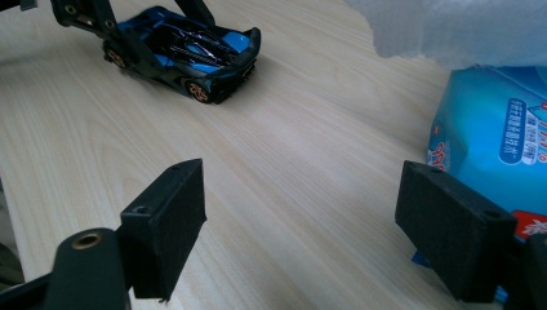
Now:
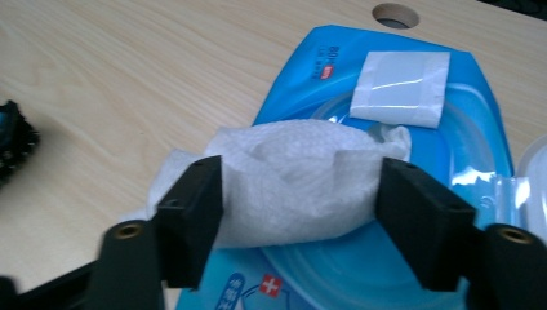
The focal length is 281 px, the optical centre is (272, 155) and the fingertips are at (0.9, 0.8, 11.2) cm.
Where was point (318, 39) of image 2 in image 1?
out of view
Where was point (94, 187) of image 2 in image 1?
[306, 99]
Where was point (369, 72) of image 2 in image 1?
out of view
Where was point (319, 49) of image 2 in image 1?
out of view
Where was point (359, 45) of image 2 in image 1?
out of view
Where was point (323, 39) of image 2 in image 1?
out of view
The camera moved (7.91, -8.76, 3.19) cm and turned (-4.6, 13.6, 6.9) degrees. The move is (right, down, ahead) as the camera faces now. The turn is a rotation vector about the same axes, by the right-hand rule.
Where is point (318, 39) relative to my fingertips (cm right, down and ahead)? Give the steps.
Same point in image 1: out of view, so can't triangulate
Depth by eye ≈ 16.8 cm
Right of the camera = (x − centre x) × depth ÷ focal length = (318 − 272) × 16.8 ÷ 281 = 2.8 cm
Down from the camera = (y − centre y) × depth ÷ focal length = (39 − 155) × 16.8 ÷ 281 = -6.9 cm
From the fingertips = (right, down, depth) − fingertips = (2.8, -6.9, 16.8) − (0.9, 0.8, 11.2) = (1.9, -7.7, 5.6) cm
Between the fingers? no
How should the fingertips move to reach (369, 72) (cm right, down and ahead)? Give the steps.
Same point in image 1: out of view, so can't triangulate
Depth by eye ≈ 14.2 cm
Right of the camera = (x − centre x) × depth ÷ focal length = (369 − 272) × 14.2 ÷ 281 = 4.9 cm
Down from the camera = (y − centre y) × depth ÷ focal length = (72 − 155) × 14.2 ÷ 281 = -4.2 cm
From the fingertips = (right, down, depth) − fingertips = (4.9, -4.2, 14.2) − (0.9, 0.8, 11.2) = (4.0, -5.0, 3.0) cm
Between the fingers? no
